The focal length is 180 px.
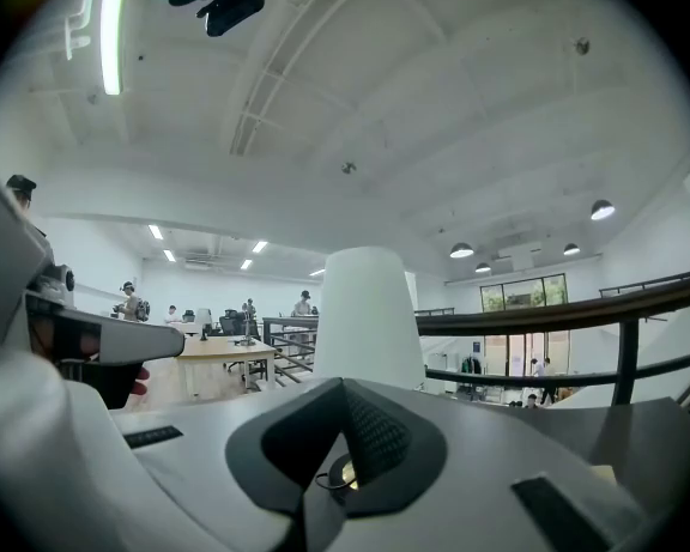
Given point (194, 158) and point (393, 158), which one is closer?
point (194, 158)

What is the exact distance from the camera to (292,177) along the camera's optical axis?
284.2 cm

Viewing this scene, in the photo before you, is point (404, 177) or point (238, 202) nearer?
point (238, 202)

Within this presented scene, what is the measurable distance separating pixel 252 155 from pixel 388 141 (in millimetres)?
2172

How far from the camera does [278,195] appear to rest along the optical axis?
2679 millimetres

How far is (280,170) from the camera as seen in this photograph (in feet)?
8.874

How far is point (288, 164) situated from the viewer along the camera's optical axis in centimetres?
278.3

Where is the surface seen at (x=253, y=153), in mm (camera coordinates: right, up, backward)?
(-1454, 1975, -2415)

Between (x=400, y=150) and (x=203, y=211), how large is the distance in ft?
10.291

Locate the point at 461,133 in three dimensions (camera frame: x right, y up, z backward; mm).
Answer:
(1832, 2268, -2149)

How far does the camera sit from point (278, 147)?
2.455m

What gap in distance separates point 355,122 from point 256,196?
1796 mm

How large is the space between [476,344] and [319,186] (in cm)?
749.3

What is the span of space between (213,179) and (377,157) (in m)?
2.605

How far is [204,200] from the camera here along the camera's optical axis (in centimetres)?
197.3

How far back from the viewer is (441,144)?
7.969 feet

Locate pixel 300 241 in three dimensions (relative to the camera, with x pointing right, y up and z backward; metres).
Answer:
(-0.739, 0.577, -2.907)

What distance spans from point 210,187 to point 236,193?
1.256 ft

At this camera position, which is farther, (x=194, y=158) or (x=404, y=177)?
(x=404, y=177)

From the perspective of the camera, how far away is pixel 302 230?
2.940m

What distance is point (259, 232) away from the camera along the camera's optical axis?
8.139 ft
